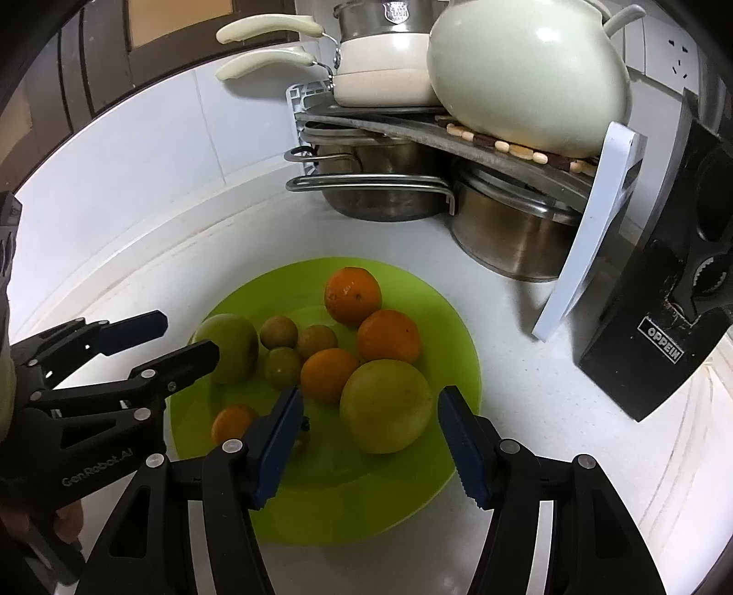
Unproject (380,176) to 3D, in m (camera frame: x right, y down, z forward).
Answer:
(0.010, -0.134, 0.252)

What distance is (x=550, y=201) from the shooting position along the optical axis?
0.548ft

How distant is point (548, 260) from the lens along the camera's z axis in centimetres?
21.7

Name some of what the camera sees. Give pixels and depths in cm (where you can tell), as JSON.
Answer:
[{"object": "green plate", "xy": [412, 494], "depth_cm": 12.2}, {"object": "black block", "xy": [659, 338]}]

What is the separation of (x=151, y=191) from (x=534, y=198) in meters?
0.456

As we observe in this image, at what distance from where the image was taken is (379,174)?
253mm

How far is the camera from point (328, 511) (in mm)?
122

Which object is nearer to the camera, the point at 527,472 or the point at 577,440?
the point at 527,472

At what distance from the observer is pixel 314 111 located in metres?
0.271

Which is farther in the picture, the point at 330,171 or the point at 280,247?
the point at 280,247

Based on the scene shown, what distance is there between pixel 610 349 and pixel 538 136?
0.149 m

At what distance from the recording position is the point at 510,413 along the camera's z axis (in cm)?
16.3

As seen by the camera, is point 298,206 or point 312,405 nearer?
point 312,405

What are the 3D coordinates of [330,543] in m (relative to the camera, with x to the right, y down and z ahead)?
(-0.020, 0.114, 0.106)

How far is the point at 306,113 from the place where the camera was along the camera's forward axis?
0.941ft

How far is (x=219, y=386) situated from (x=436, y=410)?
152 millimetres

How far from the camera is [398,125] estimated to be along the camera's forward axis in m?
0.191

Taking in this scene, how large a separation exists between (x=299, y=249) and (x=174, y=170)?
237 mm
